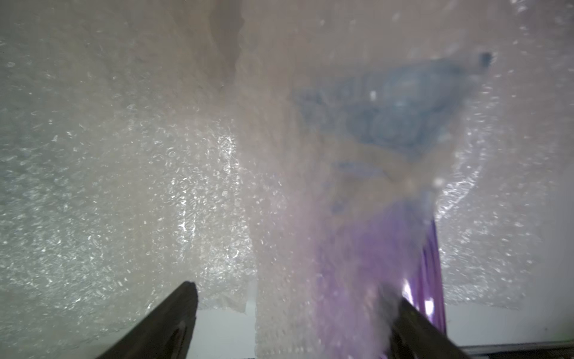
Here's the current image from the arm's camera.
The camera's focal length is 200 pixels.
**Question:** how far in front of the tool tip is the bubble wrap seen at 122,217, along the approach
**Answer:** Approx. 9 cm.

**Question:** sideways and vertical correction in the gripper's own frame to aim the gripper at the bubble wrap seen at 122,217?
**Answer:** 16 cm to the left, then 3 cm down.

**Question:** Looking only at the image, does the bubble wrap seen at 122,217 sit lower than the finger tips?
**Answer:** No.

